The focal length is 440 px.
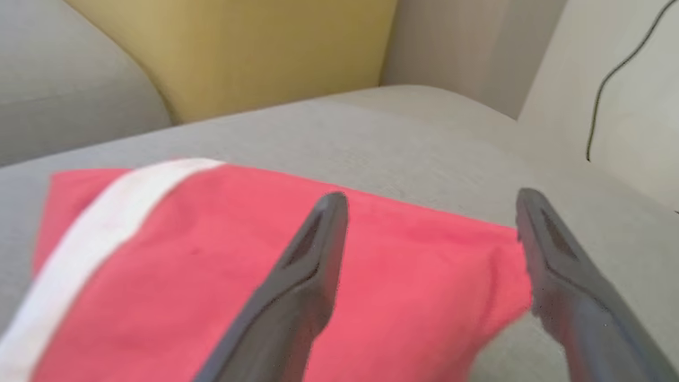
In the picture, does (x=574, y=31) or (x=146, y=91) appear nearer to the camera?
(x=146, y=91)

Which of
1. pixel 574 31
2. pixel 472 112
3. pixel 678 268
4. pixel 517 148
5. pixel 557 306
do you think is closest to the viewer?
pixel 557 306

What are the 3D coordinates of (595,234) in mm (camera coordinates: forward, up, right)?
(352, -40, 223)

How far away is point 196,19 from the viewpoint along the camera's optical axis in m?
0.50

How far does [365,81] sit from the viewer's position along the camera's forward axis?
27.25 inches

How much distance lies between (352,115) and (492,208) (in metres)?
0.19

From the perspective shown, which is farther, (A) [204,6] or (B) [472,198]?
(A) [204,6]

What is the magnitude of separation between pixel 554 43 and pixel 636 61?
0.15 m

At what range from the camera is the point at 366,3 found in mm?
591

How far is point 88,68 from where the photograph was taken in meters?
0.52

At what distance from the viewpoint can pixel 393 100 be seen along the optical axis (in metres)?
0.53

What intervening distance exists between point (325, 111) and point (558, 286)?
0.42 meters

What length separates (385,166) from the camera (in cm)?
38.0

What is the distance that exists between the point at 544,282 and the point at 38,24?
0.65 metres

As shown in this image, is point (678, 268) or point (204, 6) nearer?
point (678, 268)

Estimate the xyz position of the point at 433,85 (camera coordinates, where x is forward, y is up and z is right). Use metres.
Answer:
(0.669, 0.166, 0.147)

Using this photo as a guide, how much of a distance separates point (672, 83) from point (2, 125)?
84.8 centimetres

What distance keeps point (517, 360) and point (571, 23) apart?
0.69 metres

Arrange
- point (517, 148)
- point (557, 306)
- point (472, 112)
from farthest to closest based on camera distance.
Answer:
point (472, 112)
point (517, 148)
point (557, 306)

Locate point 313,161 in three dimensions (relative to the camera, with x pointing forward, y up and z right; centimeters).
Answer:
(37.3, 2.4, -2.0)

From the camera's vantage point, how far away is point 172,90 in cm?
57.1

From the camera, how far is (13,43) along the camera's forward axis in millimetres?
500

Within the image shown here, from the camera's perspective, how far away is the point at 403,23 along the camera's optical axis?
667 millimetres
